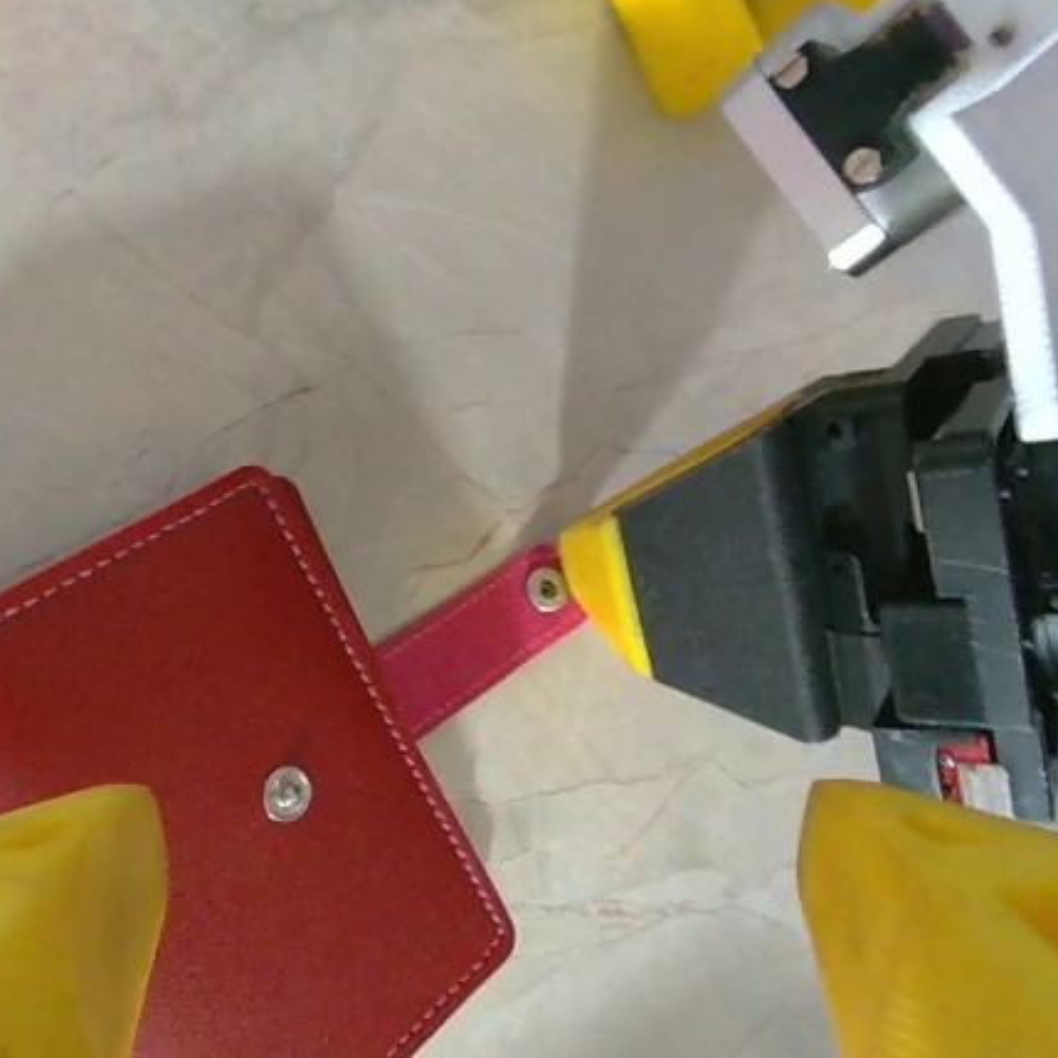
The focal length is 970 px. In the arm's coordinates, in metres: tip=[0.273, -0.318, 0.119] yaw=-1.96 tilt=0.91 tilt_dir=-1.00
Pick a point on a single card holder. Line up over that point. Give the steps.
Single card holder: pixel (168, 726)
Going straight down, the gripper lands at: (184, 792)
Offset right in the image ~ -0.003 m
Offset up in the image ~ 0.010 m
Image right, in the arm's axes = (cos(yaw), sin(yaw)) = (cos(-1.96), sin(-1.96)) = (-0.379, -0.925)
Image up, in the arm's axes = (-sin(yaw), cos(yaw)) = (0.925, -0.379)
Move = offset right * image right + offset up * image up = -0.003 * (-0.379, -0.925) + 0.010 * (0.925, -0.379) = (0.010, -0.001) m
Target = tip + move = (0.273, -0.318) + (0.010, -0.001) = (0.283, -0.319) m
Distance to move = sqrt(0.010**2 + (-0.001)**2) = 0.010 m
Lined up before moving (within 0.02 m)? 0.010 < 0.02, so yes
